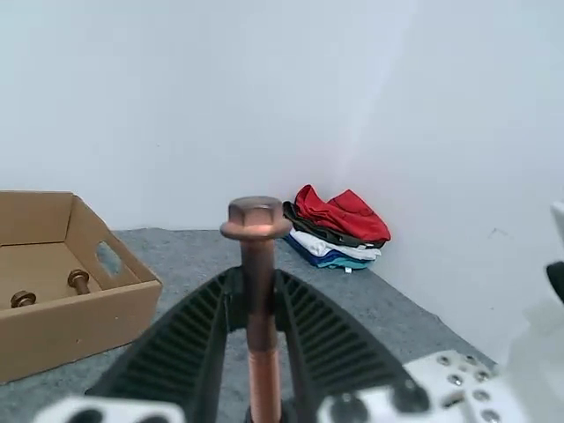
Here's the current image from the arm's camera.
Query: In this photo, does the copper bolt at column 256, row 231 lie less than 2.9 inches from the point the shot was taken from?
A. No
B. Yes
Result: A
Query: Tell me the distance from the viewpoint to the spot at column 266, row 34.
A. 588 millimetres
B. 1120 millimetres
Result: A
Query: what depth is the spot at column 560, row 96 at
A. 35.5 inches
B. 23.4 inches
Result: B
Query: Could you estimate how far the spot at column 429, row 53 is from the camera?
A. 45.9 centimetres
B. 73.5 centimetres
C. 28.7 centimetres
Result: B
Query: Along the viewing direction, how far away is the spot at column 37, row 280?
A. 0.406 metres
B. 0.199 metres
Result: A
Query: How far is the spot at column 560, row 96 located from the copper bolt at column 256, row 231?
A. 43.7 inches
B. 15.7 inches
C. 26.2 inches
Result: C
